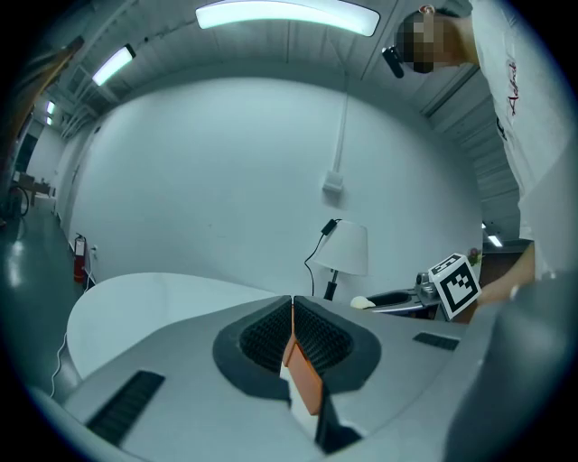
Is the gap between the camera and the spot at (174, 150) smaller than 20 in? No.
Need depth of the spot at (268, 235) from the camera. About 62.0 cm.
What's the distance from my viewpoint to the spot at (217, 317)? About 6.8 cm.
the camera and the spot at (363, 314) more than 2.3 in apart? Yes.
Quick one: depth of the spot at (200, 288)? About 40.4 cm.
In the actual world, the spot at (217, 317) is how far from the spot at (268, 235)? About 55.5 cm.
